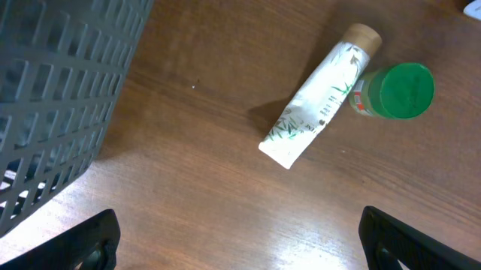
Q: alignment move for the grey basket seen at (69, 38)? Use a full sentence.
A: Lining up the fingers on the grey basket means moving them 125 mm left and 58 mm up.
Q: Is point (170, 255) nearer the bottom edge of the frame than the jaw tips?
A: Yes.
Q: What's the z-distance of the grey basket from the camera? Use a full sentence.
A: The distance from the camera to the grey basket comes out to 177 mm.
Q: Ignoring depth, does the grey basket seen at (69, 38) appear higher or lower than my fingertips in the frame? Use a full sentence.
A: In the frame, the grey basket seen at (69, 38) appears higher than the fingertips.
